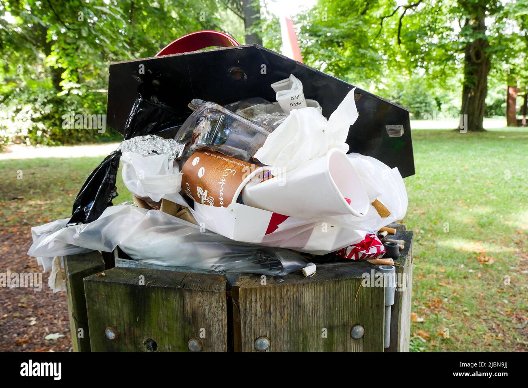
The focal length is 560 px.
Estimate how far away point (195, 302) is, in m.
0.698
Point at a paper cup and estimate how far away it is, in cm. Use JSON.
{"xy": [313, 189], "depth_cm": 59.1}
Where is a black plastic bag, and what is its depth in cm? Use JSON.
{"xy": [110, 166], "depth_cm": 87.1}
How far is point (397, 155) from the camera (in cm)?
82.8
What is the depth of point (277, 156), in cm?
63.5
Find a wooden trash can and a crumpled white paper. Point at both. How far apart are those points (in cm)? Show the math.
Wooden trash can: pixel (234, 306), depth ≈ 70.2 cm
Crumpled white paper: pixel (307, 136), depth ≈ 62.0 cm
Gap across the image ≈ 22.2 cm
Depth gap = 70.2 − 62.0 = 8.2 cm
Straight-line distance = √(gap across the image² + depth gap²) = √(22.2² + 8.2²) = 23.7 cm
